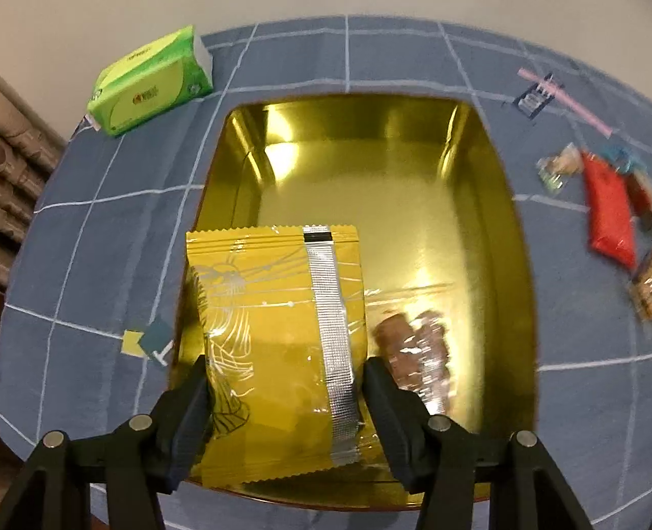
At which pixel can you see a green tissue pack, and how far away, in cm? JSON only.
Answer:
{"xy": [148, 81], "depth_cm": 24.0}

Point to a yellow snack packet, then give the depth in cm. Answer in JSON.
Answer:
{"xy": [274, 334], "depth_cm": 10.7}

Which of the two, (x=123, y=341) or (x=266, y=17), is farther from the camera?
(x=266, y=17)

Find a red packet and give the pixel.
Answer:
(607, 211)

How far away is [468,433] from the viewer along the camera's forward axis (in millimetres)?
70

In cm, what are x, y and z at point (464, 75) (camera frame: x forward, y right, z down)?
(26.4, 15.2, -19.9)

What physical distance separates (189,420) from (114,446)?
24 mm

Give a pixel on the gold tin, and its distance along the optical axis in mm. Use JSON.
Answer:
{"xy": [492, 211], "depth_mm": 178}

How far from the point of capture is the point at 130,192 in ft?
0.793

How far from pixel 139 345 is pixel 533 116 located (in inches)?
15.85

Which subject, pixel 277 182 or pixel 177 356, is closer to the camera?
pixel 177 356

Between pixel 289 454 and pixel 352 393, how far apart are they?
0.104 ft

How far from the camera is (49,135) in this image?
507 mm

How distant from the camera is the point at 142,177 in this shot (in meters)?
0.247

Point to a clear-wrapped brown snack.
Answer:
(417, 353)

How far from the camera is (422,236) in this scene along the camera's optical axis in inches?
7.83

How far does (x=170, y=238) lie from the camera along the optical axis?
0.707 feet

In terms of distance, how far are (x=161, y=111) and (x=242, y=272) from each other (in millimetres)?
277

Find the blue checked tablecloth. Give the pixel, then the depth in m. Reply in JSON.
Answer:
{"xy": [90, 250], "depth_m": 0.224}

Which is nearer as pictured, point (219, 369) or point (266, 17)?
point (219, 369)

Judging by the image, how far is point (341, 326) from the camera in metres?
0.116

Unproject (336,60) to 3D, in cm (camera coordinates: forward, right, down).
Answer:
(28.4, 1.8, -21.8)

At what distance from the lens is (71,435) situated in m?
0.160
